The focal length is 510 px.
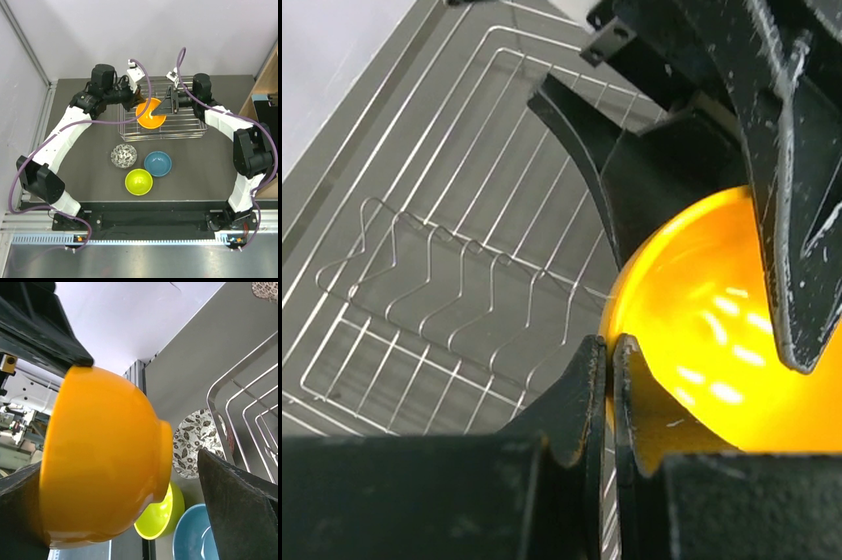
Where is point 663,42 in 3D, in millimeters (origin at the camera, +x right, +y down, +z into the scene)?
(33, -77, 164)

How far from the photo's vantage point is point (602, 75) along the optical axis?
51.3 centimetres

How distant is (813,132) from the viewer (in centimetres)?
14.1

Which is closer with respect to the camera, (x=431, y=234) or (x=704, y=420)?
(x=704, y=420)

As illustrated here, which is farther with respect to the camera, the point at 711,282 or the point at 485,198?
the point at 485,198

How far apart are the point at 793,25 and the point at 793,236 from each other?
0.182ft

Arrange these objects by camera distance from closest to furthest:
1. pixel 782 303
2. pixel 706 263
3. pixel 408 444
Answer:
pixel 408 444
pixel 782 303
pixel 706 263

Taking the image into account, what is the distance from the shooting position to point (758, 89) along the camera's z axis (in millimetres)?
130

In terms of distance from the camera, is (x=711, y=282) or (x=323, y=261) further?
(x=323, y=261)

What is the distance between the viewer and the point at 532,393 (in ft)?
1.421

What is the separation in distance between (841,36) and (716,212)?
2.21 inches

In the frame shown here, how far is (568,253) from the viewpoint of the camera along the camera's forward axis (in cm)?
46.3

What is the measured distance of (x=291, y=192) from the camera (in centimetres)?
52.5

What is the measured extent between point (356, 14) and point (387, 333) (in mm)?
320

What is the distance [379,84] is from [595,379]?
0.530 m

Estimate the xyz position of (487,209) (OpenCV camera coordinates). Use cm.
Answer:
(-6.8, -6.5, 48.2)

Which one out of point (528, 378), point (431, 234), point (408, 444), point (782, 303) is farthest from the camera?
point (431, 234)

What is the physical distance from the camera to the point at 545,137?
0.498m

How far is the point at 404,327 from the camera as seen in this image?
465 millimetres

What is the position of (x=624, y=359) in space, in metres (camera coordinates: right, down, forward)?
(0.015, 0.019, 0.119)

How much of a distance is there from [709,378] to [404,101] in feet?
1.508

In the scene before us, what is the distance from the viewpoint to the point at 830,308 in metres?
0.148

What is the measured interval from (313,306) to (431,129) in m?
0.200
